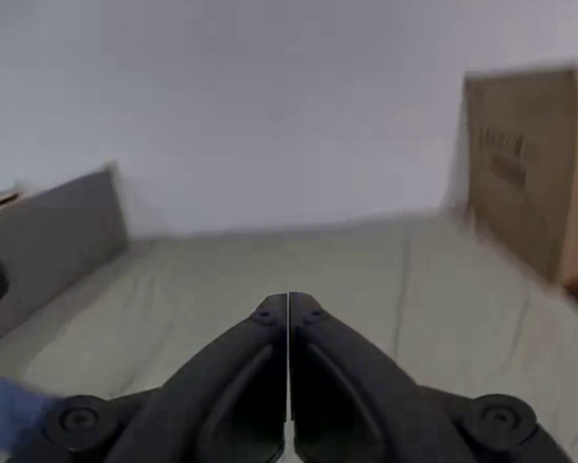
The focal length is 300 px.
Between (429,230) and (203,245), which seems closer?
(429,230)

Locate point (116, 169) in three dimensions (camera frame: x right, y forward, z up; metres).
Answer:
(-0.800, 1.228, 0.259)

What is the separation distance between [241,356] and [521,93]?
0.85 metres

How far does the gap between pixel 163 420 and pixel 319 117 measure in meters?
1.08

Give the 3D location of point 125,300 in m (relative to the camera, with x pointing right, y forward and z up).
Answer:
(-0.497, 0.838, -0.231)

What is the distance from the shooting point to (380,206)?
1.13 metres

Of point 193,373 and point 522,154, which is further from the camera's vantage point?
point 522,154

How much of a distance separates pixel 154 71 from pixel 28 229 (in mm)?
784

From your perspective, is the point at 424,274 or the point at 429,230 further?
the point at 429,230

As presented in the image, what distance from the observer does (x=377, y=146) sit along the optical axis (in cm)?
104.2

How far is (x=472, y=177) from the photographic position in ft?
3.29

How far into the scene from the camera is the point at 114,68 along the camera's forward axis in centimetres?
103.5

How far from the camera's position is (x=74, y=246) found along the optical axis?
96.7 centimetres

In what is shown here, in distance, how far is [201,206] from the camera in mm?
1240

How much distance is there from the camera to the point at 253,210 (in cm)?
121.3

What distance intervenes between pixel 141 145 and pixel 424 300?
1.20 metres

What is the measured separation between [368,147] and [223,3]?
780 millimetres

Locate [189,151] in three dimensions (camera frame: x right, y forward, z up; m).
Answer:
(-0.405, 1.149, 0.314)

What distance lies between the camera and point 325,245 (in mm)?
1014

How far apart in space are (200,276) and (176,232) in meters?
0.45

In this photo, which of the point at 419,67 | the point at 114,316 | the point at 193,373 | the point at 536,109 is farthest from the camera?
the point at 419,67

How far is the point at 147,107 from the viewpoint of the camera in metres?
1.09

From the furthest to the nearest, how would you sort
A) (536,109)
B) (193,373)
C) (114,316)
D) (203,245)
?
1. (203,245)
2. (114,316)
3. (536,109)
4. (193,373)
